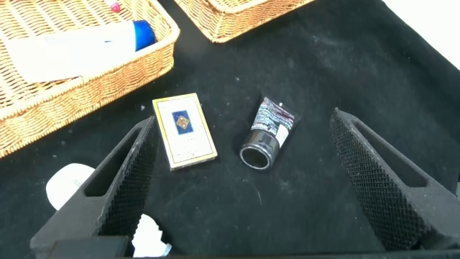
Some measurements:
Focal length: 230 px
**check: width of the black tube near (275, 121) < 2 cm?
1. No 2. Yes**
1

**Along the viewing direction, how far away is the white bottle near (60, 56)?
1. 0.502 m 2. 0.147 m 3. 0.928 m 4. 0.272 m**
4

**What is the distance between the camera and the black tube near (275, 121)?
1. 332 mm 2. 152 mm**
1

